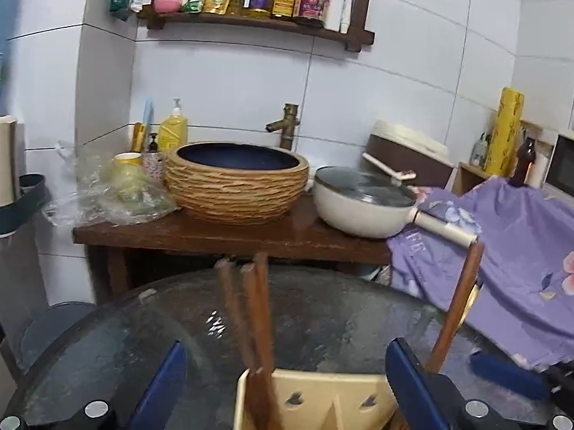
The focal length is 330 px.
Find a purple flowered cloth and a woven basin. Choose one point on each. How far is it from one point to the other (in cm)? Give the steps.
Purple flowered cloth: at (562, 292), depth ≈ 63.6 cm
Woven basin: at (220, 181), depth ≈ 69.6 cm
Difference across the image ≈ 91.1 cm
Depth difference = 69.6 − 63.6 = 6.0 cm
Total distance = √(difference across the image² + depth difference²) = √(91.1² + 6.0²) = 91.3 cm
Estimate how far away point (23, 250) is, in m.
0.66
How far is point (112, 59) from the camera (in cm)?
71.1
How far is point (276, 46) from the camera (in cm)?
92.3
